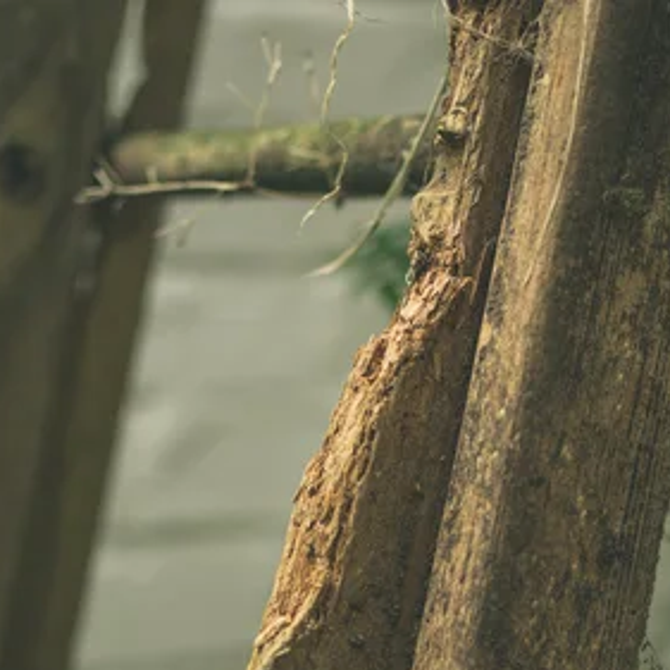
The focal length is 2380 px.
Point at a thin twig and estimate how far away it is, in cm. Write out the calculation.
Pixel: (392, 187)
Edges: (327, 275), (447, 72)
Size in the image = √((447 - 327)² + (275 - 72)²) = 236 px
True size ≈ 13.0 cm
Depth = focal length · true size / size in the image = 2380 · 13.0 / 236 = 131.1 cm
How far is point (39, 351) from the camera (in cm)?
163.6
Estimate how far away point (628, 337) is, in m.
1.10
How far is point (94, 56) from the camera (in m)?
1.62
